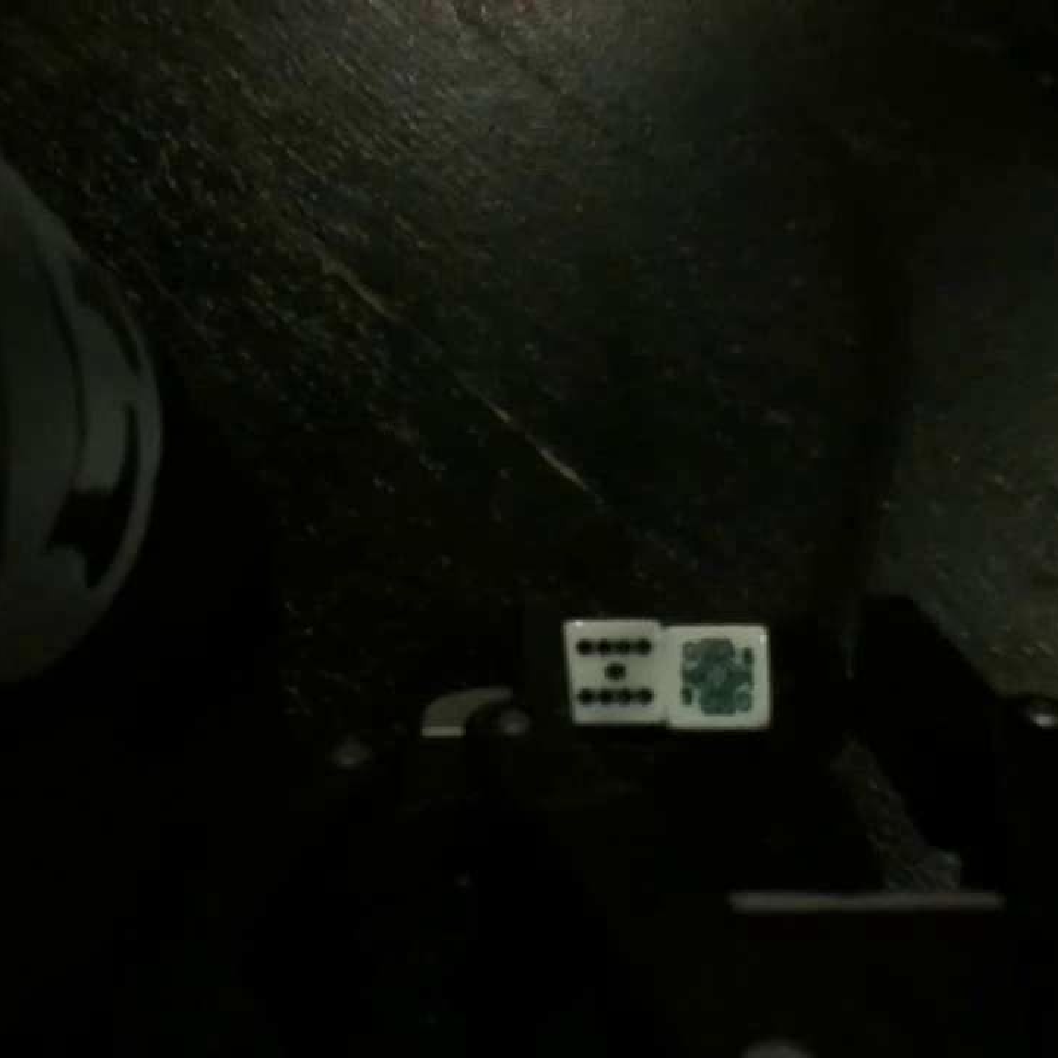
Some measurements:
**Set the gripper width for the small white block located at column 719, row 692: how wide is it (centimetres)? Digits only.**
1.6

